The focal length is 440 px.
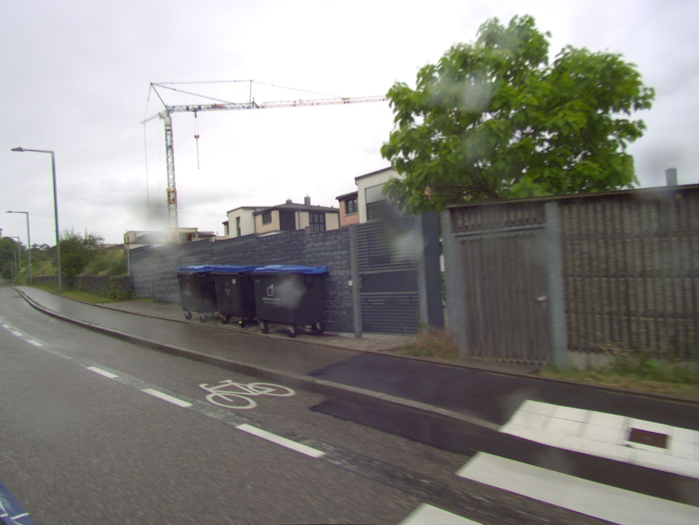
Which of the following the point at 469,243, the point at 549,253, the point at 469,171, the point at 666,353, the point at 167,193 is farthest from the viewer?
the point at 167,193

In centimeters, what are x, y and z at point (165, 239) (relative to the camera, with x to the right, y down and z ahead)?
(-3111, -378, 7218)

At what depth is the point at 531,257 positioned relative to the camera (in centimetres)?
663

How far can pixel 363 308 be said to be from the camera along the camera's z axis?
8308 millimetres

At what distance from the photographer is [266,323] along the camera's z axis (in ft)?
27.7

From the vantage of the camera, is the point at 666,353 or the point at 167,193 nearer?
the point at 666,353

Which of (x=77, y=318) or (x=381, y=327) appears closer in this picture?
(x=381, y=327)

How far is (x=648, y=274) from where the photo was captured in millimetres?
5839

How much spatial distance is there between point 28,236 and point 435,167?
54.0 meters

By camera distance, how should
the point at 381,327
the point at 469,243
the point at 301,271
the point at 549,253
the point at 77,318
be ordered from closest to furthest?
the point at 549,253, the point at 469,243, the point at 381,327, the point at 301,271, the point at 77,318

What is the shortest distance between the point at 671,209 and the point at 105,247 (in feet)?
99.2

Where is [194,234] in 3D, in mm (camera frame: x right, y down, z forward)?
(-26671, -4719, 73796)

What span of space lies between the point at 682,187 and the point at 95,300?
21210 mm

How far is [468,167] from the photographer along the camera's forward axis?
9.57 meters

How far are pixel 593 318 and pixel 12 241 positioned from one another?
8897 cm

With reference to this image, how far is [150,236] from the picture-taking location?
74073 mm

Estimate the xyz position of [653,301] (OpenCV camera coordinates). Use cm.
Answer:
(392, 48, 582)

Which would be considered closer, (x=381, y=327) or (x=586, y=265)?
(x=586, y=265)

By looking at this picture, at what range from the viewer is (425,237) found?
7.47 m

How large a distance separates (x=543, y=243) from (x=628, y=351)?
1734 mm

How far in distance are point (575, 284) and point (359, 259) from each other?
3.69 metres

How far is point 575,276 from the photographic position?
6.27 metres

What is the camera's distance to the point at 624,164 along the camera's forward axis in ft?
31.3
